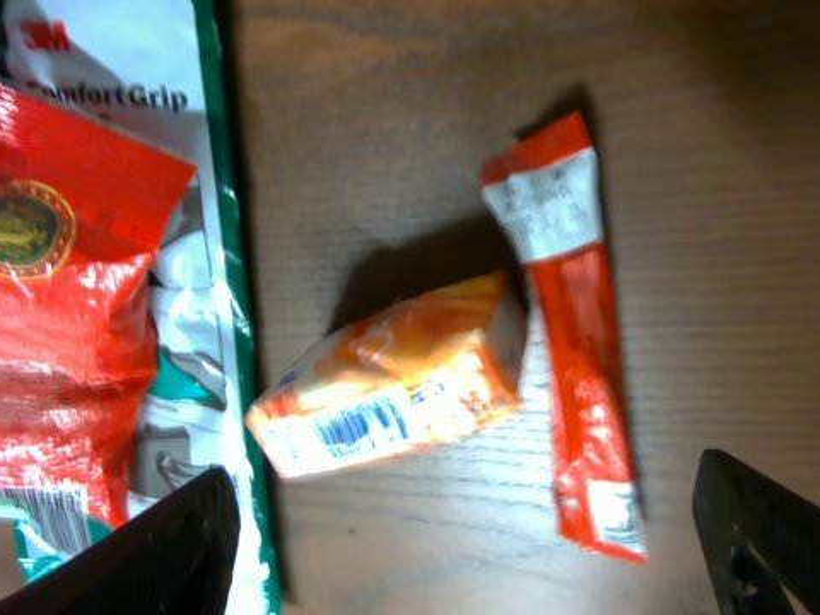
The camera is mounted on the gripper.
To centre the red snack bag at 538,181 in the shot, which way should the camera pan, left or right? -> right
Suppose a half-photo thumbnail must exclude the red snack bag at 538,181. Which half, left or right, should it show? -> left
